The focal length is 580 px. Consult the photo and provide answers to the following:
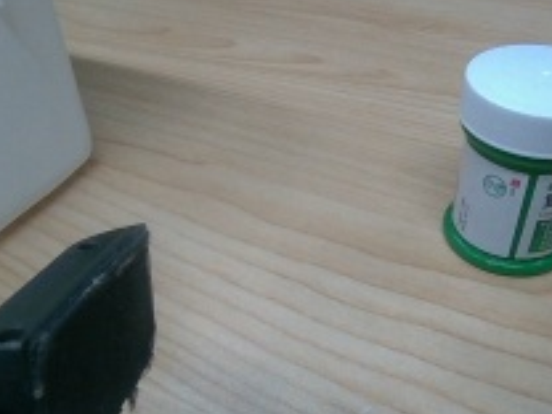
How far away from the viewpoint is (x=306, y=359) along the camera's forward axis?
14.8 centimetres

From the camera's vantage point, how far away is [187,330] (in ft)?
0.522

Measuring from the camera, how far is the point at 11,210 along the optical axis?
19.4cm

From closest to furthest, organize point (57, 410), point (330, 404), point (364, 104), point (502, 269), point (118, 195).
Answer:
point (57, 410) → point (330, 404) → point (502, 269) → point (118, 195) → point (364, 104)

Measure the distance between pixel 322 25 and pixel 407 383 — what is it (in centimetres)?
22.6

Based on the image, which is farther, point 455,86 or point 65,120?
point 455,86

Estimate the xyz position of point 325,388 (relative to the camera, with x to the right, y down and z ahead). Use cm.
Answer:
(1.2, 4.5, 14.1)

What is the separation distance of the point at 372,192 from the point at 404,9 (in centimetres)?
16.9

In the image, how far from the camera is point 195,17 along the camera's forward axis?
33.3cm

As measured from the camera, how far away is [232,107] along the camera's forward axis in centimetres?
25.3

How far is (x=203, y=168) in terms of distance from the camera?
0.716 ft

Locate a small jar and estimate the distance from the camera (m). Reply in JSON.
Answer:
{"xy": [532, 160], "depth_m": 0.140}

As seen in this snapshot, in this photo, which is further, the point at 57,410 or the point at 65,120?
the point at 65,120

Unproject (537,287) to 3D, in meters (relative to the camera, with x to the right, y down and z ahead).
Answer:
(0.076, 0.023, 0.161)

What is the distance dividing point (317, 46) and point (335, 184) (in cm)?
11.5

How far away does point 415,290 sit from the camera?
164mm

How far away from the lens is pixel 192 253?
183mm

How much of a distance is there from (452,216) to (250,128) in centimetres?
9.4
